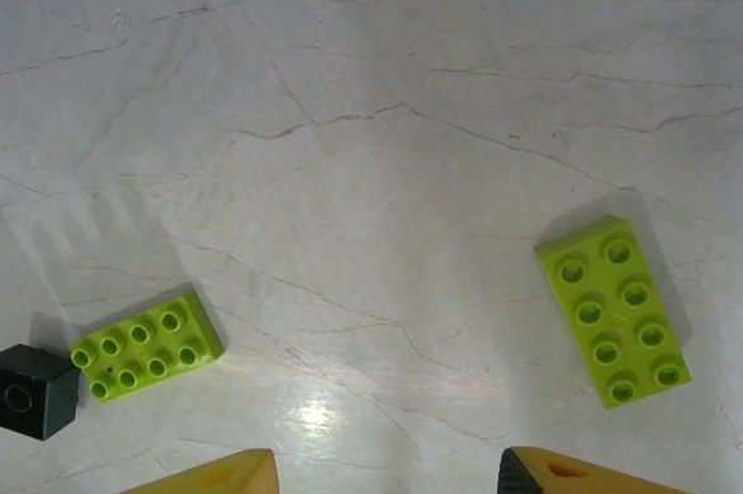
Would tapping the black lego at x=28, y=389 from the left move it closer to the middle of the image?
yes
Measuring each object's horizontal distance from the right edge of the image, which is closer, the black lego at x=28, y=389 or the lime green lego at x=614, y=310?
the lime green lego
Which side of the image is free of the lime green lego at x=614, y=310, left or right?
left
